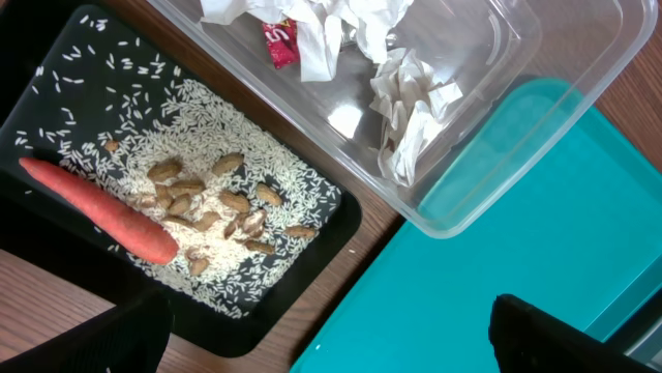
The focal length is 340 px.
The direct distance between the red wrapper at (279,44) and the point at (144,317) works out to 19.4 cm.
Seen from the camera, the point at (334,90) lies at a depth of 27.6 cm.
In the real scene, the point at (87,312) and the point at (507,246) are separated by 41.5 cm, point to point.
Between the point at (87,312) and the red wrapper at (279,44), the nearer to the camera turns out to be the red wrapper at (279,44).
